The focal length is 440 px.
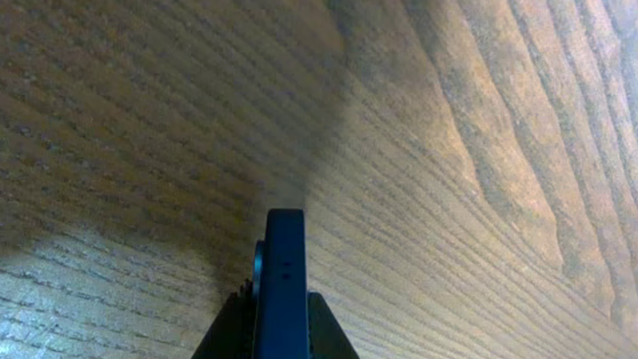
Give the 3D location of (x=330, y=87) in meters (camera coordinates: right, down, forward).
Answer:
(0.002, -0.021, 0.099)

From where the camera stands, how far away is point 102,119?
0.248ft

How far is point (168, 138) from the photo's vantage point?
84 mm

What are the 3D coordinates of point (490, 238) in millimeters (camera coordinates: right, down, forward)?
(61, 21, 161)

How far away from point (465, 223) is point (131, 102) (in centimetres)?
11.4

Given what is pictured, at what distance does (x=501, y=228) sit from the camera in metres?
0.163

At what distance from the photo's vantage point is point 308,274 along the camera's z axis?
4.73 inches

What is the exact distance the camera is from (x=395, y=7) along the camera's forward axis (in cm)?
10.0

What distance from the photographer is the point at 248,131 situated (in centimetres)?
9.3

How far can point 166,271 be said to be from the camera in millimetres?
96

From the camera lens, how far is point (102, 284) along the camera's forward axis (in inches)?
3.50

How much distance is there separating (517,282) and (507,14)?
113mm

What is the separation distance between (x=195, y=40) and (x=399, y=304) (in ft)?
0.358

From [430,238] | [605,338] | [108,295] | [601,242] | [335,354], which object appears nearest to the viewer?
[335,354]

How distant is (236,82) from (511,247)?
0.431ft

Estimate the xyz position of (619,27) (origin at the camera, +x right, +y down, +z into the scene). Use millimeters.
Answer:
(100, -51, 151)

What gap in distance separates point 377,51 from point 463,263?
0.091m

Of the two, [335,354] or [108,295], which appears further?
[108,295]

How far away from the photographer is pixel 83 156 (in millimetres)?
77

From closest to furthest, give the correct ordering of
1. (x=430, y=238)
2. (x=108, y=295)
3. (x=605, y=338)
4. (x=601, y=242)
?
(x=108, y=295) < (x=430, y=238) < (x=601, y=242) < (x=605, y=338)

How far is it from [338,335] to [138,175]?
0.049 meters

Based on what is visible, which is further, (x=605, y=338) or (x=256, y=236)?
(x=605, y=338)
